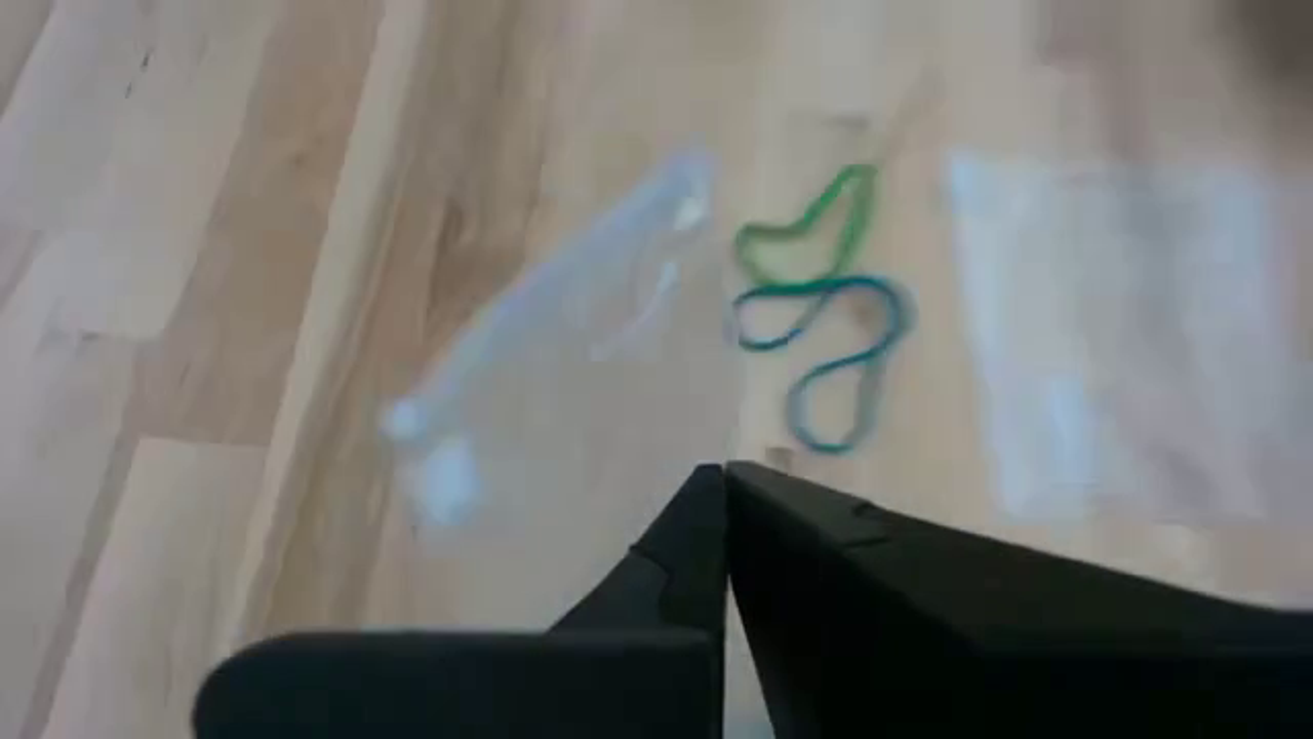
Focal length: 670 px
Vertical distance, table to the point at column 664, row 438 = 0.0 centimeters.
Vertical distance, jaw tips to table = 13.6 centimeters.
